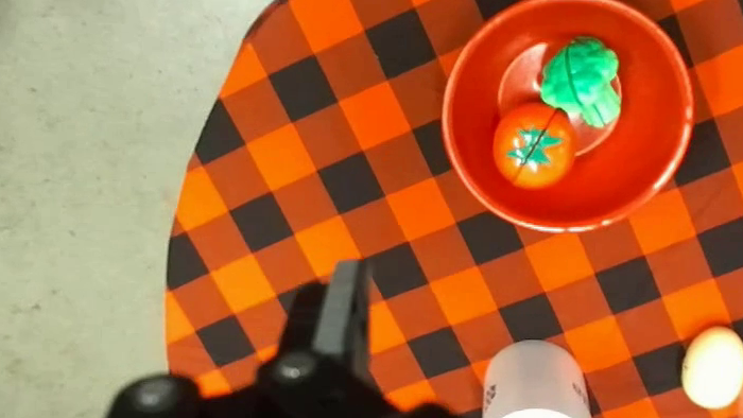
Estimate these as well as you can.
[request] If the red bowl at (618, 176) were knocked straight sideways toward the farther of the photo's left and right edges, which edge would it head for, left or right?
Options: left | right
[reply] left
[request] If a sorter got both items wrong, which would it have put in the 'large' bin: the tomato at (533, 137) or the red bowl at (618, 176)?
Options: the red bowl | the tomato
[reply] the tomato
[request] Which side of the photo is the red bowl at (618, 176) not on, right or left?
Options: left | right
[reply] left
[request] Suppose a gap were cut just big enough for the red bowl at (618, 176) to drop through. Could the tomato at (533, 137) be dropped through it?
Options: yes | no
[reply] yes
